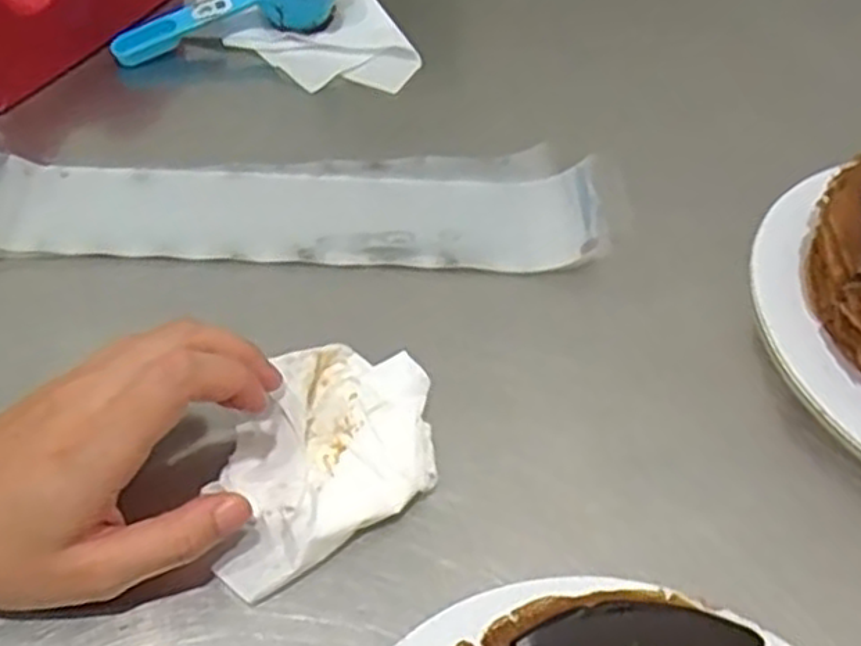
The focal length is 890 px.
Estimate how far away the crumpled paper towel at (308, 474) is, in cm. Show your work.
Opposite edges: (277, 357), (277, 593)
Real size ~ 9.3 cm
Apparent size = 593 - 357 = 236 px
Distance = focal length * real size / apparent size = 890 * 9.3 / 236 = 35.1 cm
